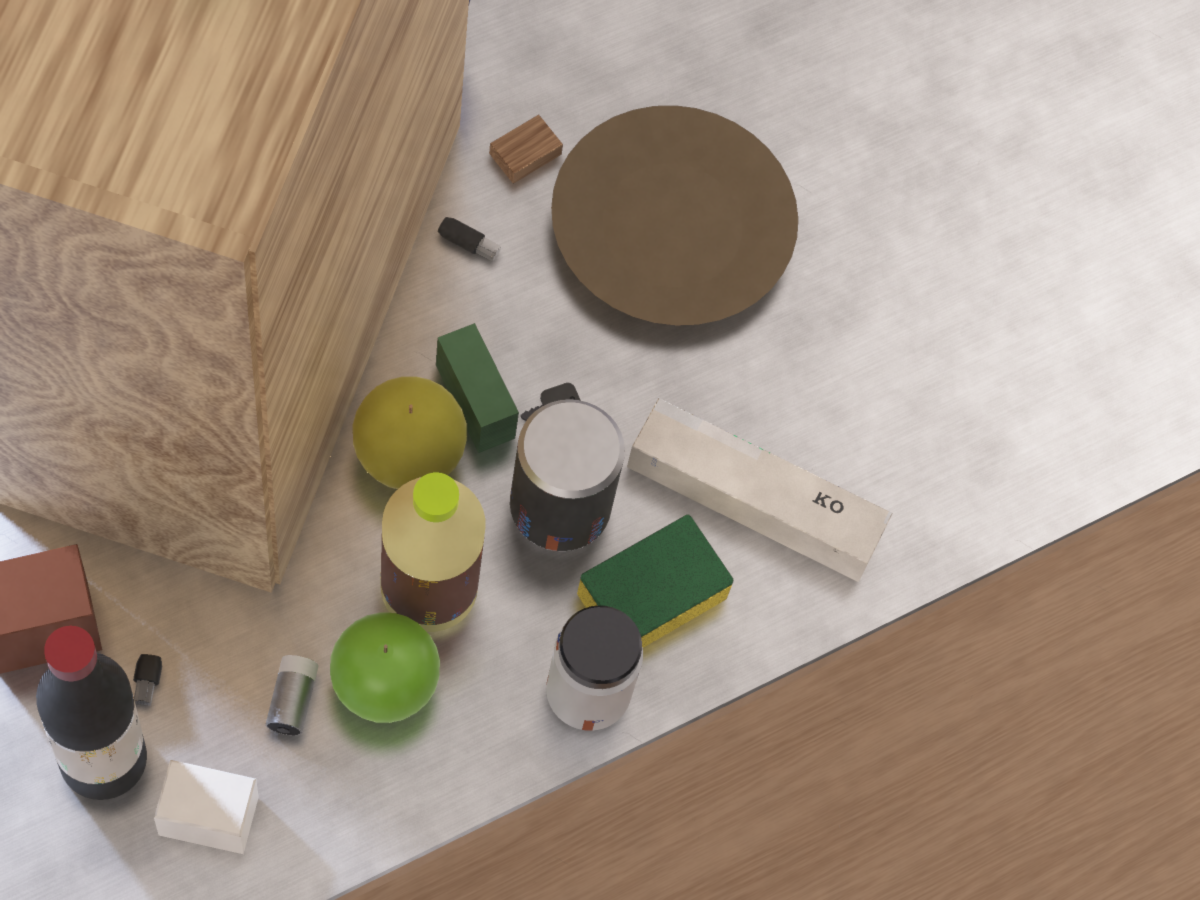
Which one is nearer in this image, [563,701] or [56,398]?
[56,398]

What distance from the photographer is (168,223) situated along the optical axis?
1.396m

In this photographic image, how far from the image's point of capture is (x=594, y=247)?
6.496 feet

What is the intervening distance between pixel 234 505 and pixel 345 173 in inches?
10.21

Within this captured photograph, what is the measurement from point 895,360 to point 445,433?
0.359 metres

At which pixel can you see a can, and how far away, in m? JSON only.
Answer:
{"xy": [566, 474], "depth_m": 1.796}

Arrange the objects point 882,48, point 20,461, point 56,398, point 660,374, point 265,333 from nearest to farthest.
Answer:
point 265,333, point 56,398, point 20,461, point 660,374, point 882,48

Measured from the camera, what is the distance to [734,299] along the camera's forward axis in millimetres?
1963

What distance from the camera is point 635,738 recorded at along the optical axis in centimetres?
184.1

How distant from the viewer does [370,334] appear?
6.259ft

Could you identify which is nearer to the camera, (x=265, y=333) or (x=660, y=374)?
(x=265, y=333)

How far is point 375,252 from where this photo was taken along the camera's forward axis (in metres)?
1.806

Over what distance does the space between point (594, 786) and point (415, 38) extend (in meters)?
0.990

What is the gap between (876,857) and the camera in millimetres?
2475

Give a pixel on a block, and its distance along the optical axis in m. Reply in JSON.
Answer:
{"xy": [477, 387], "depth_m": 1.884}

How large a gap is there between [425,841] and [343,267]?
1.321 ft

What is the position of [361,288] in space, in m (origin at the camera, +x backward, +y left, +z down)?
(-1.796, 0.163, -0.110)

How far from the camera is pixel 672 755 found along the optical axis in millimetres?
2497

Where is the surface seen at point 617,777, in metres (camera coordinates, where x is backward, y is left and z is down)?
(-2.484, -0.017, 0.310)
